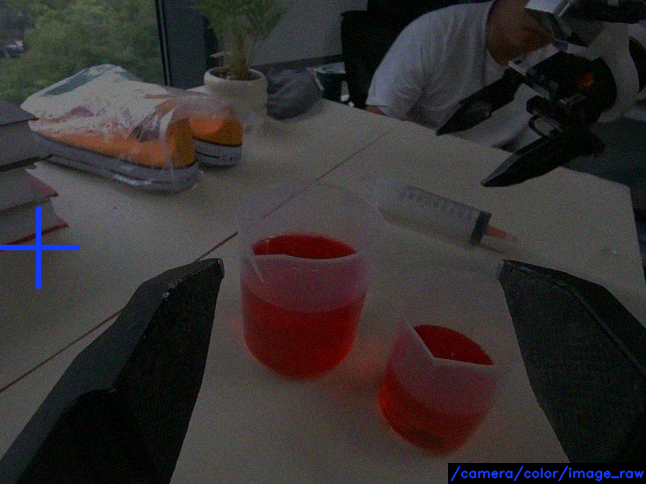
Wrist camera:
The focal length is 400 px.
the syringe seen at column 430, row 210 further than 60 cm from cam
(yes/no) No.
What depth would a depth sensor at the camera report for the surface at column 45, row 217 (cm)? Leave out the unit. 34.9
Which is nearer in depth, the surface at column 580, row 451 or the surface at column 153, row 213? surface at column 580, row 451
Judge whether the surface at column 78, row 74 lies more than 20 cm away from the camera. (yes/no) Yes.
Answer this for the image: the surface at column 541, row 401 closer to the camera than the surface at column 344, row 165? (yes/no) Yes.
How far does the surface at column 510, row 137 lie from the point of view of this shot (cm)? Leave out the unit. 105.5
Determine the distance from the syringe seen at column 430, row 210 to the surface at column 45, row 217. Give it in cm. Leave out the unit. 36.8
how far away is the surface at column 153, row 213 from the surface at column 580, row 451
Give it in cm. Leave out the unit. 40.0
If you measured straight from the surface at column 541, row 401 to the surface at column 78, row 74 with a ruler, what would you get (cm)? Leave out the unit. 62.2
